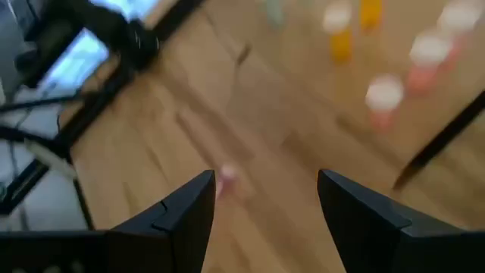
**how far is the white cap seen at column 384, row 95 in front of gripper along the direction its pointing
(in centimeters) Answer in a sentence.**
Along the tool axis, the white cap seen at column 384, row 95 sits beyond the tool tip by 29.5 cm.

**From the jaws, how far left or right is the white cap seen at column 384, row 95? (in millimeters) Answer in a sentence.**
Taken left-right from the claw, the white cap seen at column 384, row 95 is located 209 mm right.

